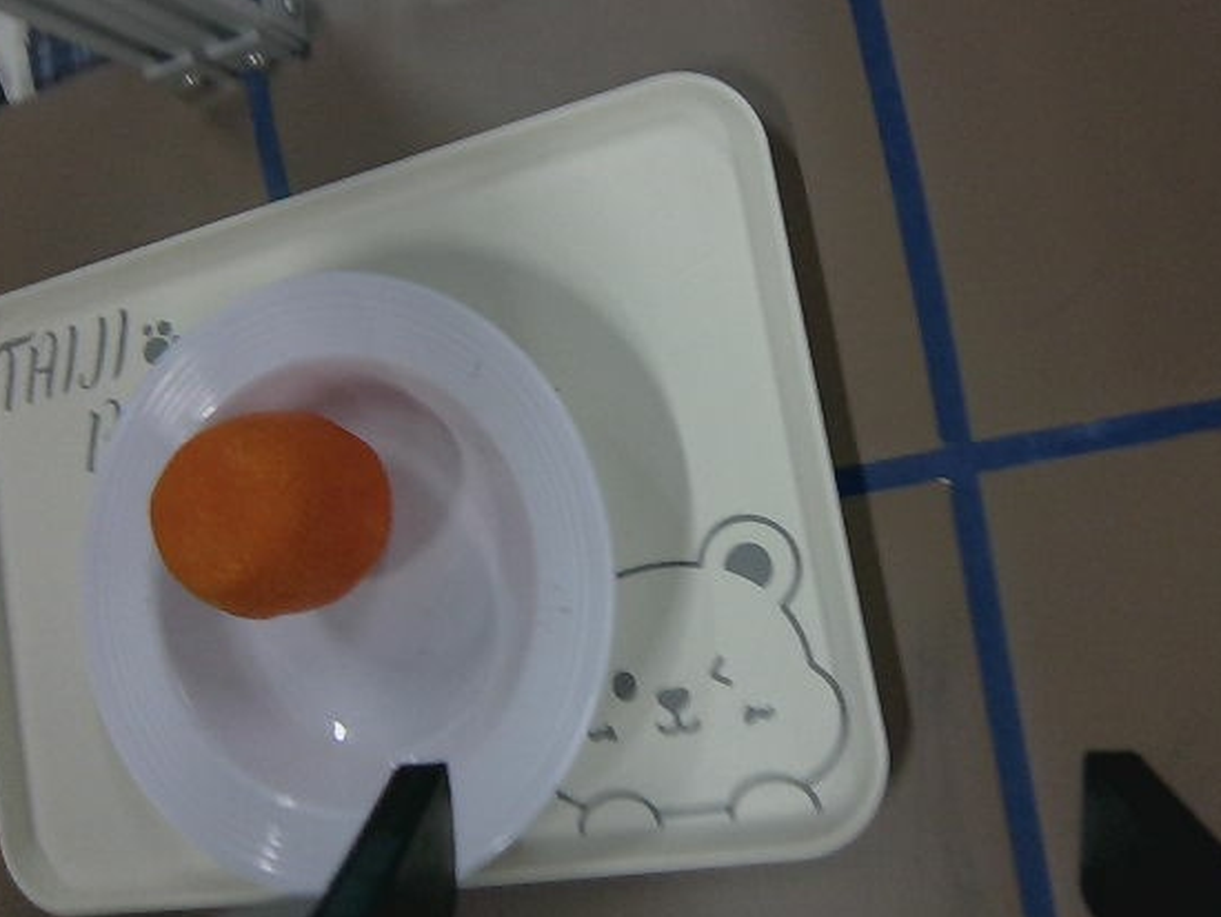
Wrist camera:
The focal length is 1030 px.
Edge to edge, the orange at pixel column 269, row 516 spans 3.2 inches.
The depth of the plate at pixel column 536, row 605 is 14.2 inches.
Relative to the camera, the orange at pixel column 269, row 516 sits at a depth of 13.2 inches.
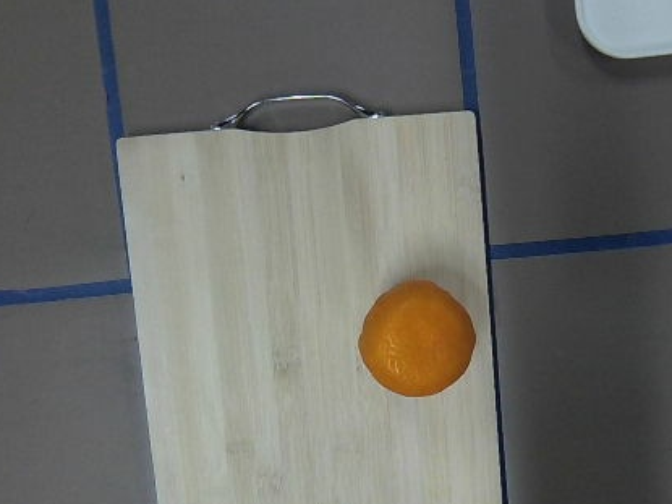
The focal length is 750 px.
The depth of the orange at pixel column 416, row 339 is 17.5 inches.
